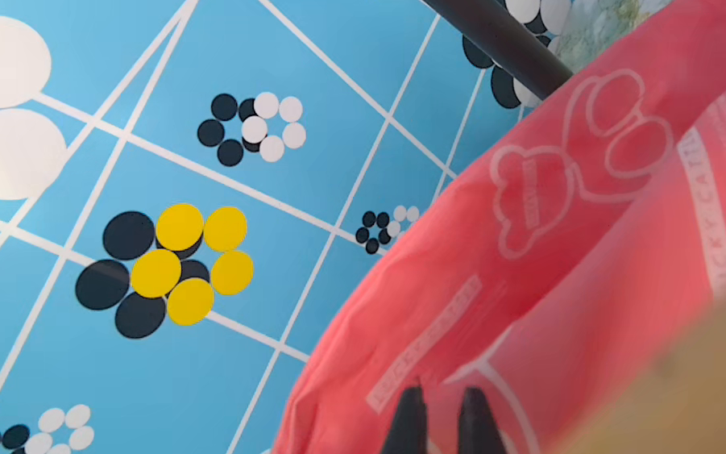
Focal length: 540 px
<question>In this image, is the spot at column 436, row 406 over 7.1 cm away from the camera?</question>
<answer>Yes</answer>
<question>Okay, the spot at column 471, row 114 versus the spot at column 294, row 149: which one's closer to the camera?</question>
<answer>That would be the spot at column 294, row 149.</answer>
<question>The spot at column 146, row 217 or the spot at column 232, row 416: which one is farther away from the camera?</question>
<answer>I'd go with the spot at column 232, row 416.</answer>
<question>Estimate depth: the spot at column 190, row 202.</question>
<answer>I'd say 45.4 cm.</answer>
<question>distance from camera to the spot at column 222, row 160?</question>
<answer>The camera is 45.8 cm from the spot at column 222, row 160.</answer>
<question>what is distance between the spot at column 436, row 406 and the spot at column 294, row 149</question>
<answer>They're about 37.7 cm apart.</answer>
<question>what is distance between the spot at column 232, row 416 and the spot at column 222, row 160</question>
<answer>roughly 20.4 cm</answer>
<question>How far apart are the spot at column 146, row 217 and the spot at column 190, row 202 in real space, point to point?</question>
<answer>My estimate is 3.3 cm.</answer>
